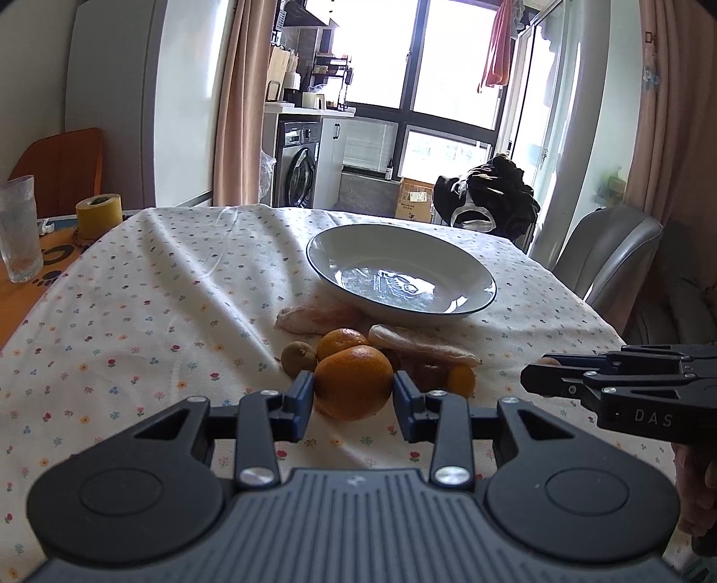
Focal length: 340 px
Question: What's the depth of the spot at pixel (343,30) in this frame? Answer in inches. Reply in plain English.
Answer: I'd estimate 88.0 in.

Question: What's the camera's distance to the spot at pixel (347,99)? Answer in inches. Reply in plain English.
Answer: 101.0 in or so.

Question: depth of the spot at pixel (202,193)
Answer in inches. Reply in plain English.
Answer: Around 43.0 in.

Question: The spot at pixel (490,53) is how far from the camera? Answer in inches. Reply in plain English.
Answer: I'd estimate 62.9 in.

